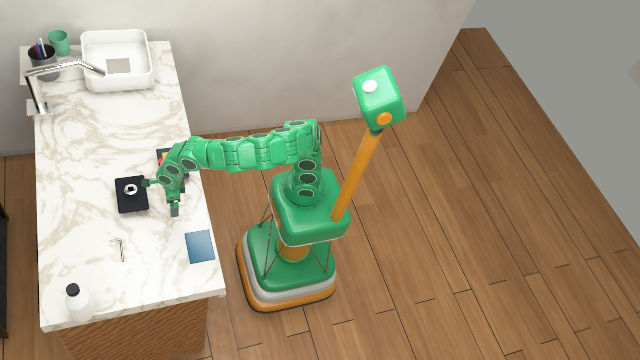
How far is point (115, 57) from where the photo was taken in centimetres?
231.4

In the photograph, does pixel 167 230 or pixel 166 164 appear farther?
pixel 167 230

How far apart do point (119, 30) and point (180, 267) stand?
3.901ft

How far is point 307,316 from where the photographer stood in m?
2.713

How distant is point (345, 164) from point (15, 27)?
6.521 feet

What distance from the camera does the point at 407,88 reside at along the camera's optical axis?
138.92 inches

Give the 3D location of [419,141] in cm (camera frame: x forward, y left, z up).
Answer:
(363.4, -72.1, 27.9)

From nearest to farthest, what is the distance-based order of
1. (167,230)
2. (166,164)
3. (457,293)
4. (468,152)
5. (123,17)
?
(166,164)
(167,230)
(123,17)
(457,293)
(468,152)

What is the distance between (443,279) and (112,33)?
2238 mm

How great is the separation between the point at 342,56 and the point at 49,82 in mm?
1614

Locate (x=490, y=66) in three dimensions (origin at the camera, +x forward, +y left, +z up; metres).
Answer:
(4.319, -1.468, 0.977)

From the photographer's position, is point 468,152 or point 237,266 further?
point 468,152

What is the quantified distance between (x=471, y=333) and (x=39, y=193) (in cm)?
230.1

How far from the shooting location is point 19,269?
253.9 centimetres

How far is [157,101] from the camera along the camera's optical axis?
7.334 feet

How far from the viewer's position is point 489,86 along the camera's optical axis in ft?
13.652

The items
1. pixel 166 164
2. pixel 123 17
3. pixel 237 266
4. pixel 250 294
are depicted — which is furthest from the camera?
pixel 237 266

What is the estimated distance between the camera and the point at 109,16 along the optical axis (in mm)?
2349

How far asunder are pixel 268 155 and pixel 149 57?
1.038 metres

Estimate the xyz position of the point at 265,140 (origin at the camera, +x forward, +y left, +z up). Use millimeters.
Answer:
(1530, 166, 120)

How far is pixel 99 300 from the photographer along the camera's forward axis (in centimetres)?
169.6

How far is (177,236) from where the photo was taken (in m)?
1.887

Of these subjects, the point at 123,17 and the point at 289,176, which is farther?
the point at 123,17
